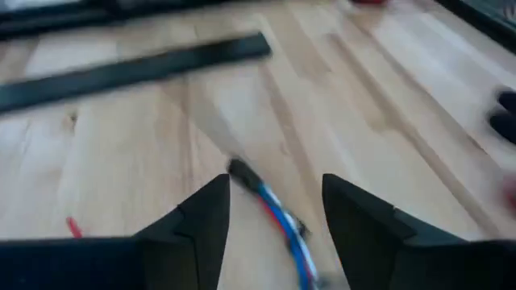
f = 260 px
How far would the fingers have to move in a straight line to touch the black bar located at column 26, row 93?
36.3cm

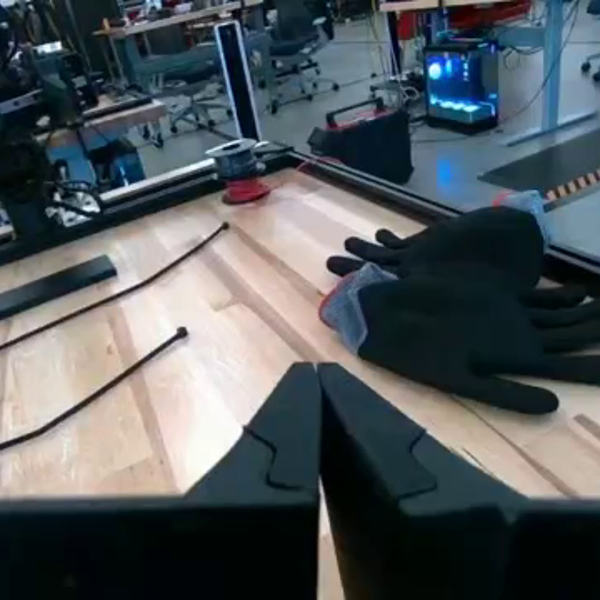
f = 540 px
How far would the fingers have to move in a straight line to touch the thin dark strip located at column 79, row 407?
33.3cm

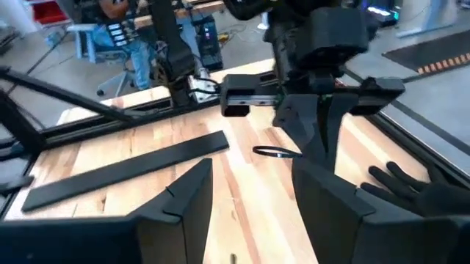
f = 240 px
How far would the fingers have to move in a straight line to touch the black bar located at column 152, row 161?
41.2cm

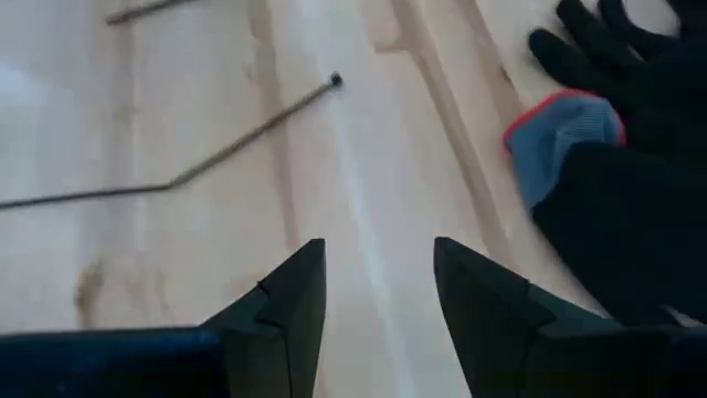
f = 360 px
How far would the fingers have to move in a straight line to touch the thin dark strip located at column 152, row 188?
18.9cm

